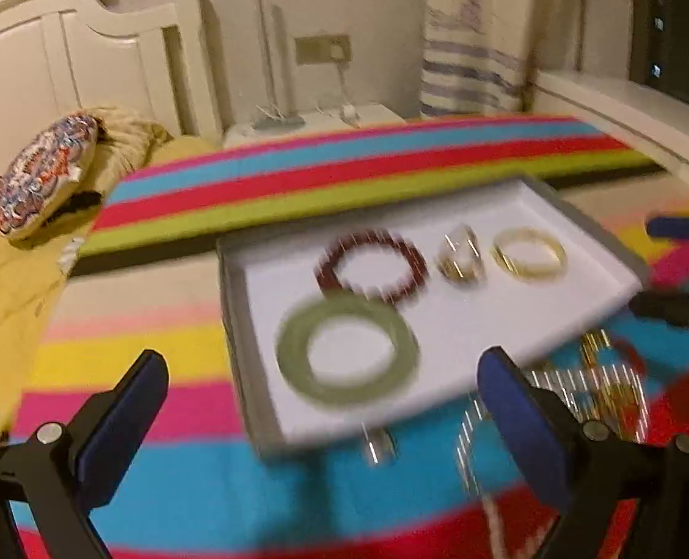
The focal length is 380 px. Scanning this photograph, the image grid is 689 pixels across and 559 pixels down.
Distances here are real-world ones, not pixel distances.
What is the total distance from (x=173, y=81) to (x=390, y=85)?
706 mm

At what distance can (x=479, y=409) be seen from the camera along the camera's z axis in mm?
193

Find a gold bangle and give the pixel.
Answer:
(529,254)

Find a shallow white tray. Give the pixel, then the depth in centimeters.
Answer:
(446, 334), 23.3 centimeters

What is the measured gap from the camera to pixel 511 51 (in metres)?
0.627

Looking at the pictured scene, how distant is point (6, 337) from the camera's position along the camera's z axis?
438mm

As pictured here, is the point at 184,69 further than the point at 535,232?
Yes

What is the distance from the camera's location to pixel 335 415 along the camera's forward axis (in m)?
0.196

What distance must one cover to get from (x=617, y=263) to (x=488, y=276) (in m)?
0.116

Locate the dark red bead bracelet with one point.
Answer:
(372,266)

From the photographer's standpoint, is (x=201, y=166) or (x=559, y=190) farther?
(x=201, y=166)

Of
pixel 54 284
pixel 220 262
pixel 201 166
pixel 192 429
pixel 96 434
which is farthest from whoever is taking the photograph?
pixel 54 284

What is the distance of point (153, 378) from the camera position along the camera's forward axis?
0.316ft

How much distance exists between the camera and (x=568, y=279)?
0.848 feet

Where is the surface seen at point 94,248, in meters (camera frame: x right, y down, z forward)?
(-0.269, -0.029, 0.341)

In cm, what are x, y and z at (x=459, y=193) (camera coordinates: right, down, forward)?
(10.5, -7.7, 32.5)

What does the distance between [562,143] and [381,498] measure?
0.547 metres

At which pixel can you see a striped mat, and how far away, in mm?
[233,492], 165 mm

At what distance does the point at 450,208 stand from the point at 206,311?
22.6 centimetres

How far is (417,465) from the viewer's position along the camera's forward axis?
0.566 ft

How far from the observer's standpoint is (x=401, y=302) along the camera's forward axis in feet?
0.837

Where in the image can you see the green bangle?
(347,351)
